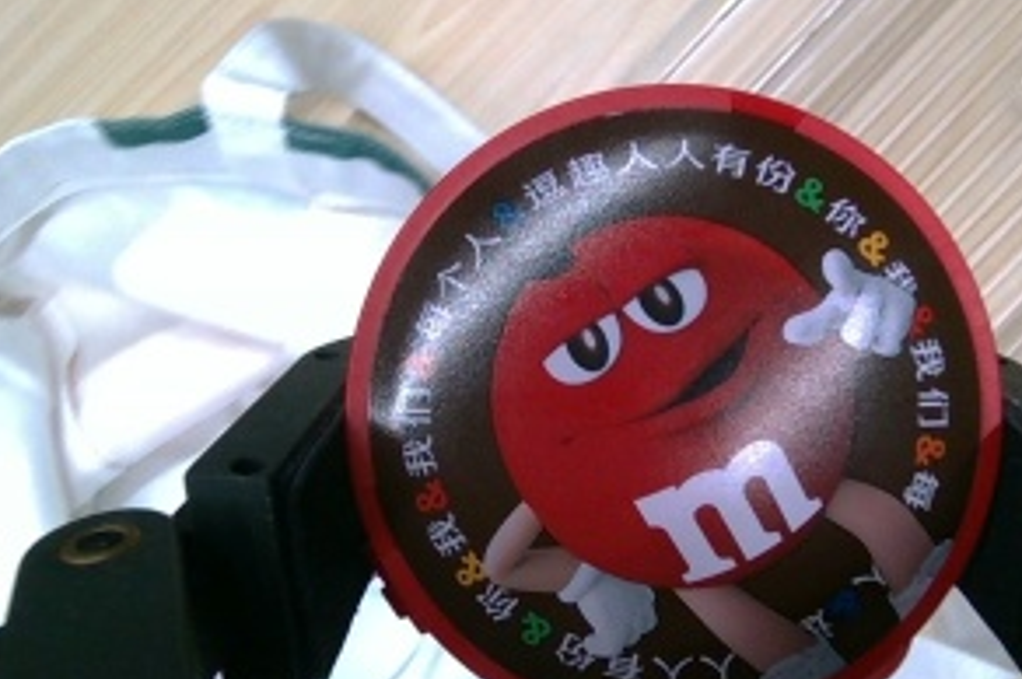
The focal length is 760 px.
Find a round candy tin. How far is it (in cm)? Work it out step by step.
Position in the image: (677, 362)
Endpoints: (348, 411), (999, 411)
Span in pixels = 999 − 348 = 651 px
True span ≈ 6.5 cm
Distance from the camera = focal length × true span / span in pixels = 760 × 6.5 / 651 = 7.6 cm
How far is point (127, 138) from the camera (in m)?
0.26
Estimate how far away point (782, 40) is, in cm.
27.8
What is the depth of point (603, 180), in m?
0.07
